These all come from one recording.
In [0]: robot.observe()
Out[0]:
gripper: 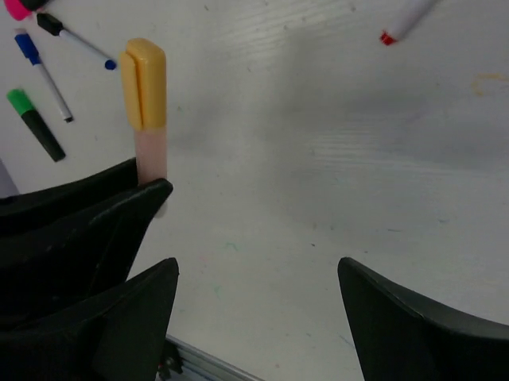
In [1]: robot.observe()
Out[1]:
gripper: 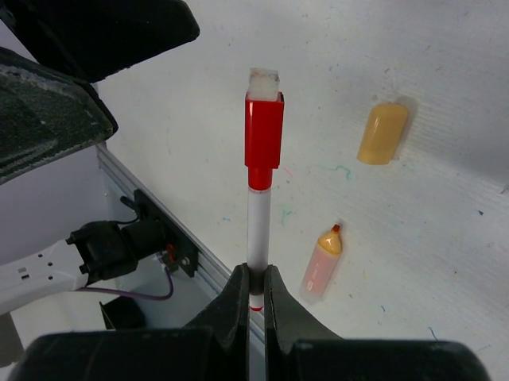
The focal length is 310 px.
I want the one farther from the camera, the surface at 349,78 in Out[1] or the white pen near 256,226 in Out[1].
The surface at 349,78 in Out[1].
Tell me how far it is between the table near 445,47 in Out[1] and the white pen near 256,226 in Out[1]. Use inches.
Roughly 6 in in a straight line.
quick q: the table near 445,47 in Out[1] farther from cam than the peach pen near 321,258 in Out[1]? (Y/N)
N
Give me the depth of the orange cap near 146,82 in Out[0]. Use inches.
6 in from the camera.
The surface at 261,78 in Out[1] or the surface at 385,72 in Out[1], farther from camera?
The more distant is the surface at 385,72 in Out[1].
